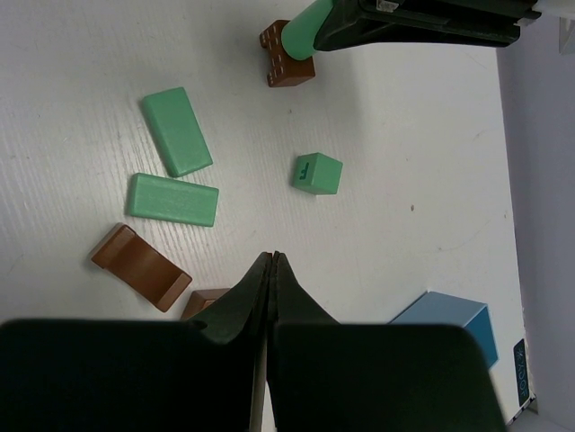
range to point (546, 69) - 474mm.
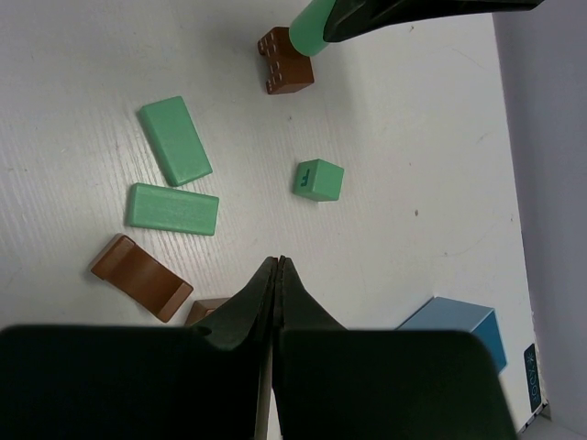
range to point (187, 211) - 259mm.
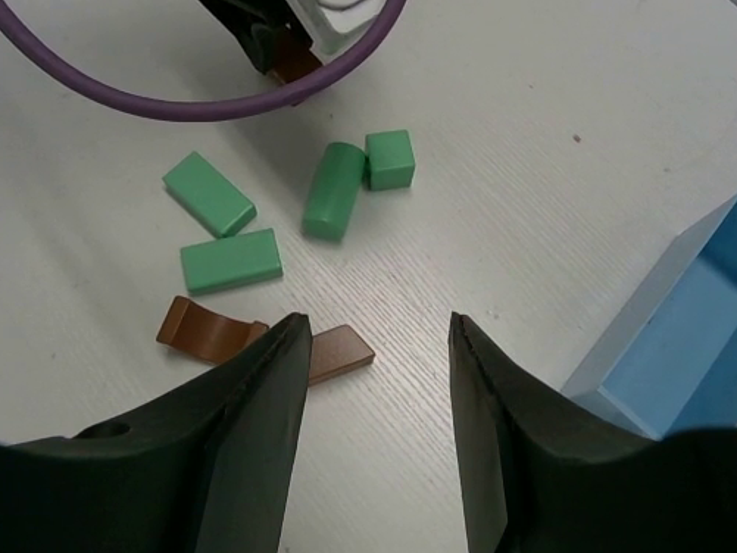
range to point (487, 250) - 399mm.
